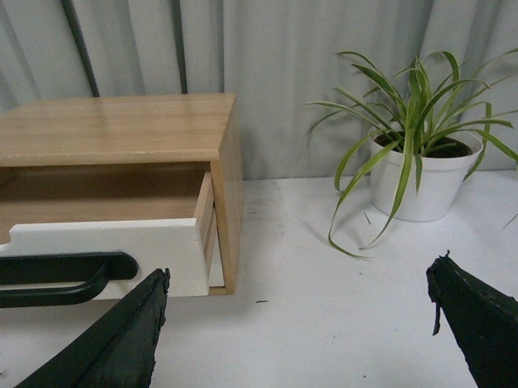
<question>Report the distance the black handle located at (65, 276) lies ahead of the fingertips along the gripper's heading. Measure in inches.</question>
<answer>About 4.5 in.</answer>
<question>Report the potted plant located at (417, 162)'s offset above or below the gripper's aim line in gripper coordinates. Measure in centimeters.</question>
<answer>The up/down move of the end effector in its own frame that lines it up with the potted plant located at (417, 162) is 11.7 cm down.</answer>
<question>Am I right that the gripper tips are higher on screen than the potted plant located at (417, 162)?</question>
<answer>No.</answer>
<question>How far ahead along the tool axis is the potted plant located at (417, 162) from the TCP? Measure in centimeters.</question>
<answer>35.0 cm from the fingertips.</answer>
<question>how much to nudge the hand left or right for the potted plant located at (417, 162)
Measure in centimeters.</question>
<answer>For the potted plant located at (417, 162): 21.8 cm right.</answer>
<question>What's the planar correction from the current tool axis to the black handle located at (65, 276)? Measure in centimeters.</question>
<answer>To line the gripper up with the black handle located at (65, 276) in its own frame, it should move 16.3 cm left and 11.3 cm down.</answer>
